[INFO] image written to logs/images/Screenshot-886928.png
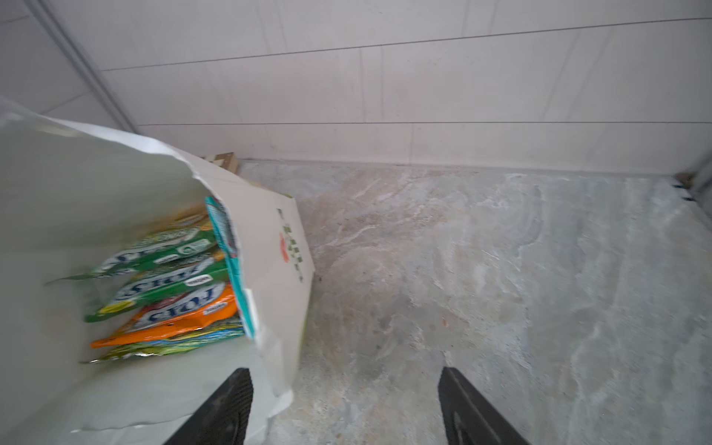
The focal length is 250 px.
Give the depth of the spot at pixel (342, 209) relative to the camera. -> 18.1 in
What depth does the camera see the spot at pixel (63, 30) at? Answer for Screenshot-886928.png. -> 21.1 in
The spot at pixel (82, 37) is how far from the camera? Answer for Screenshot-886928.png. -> 21.2 in
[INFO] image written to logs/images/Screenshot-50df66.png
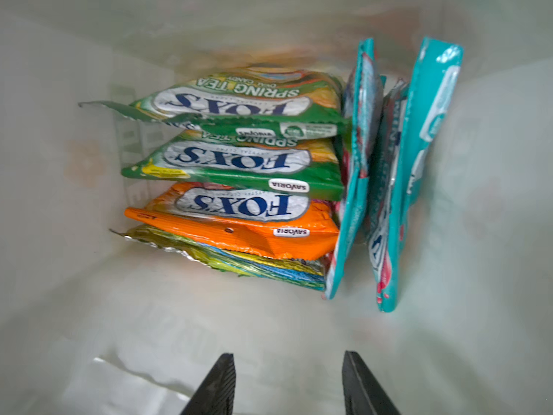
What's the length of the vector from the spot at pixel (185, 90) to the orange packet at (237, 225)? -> 3.3 in
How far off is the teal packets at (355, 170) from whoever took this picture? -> 5.0 in
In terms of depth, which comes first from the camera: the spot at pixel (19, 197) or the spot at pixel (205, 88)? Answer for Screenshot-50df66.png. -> the spot at pixel (19, 197)
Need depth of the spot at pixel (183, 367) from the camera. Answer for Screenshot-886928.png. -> 8.9 in
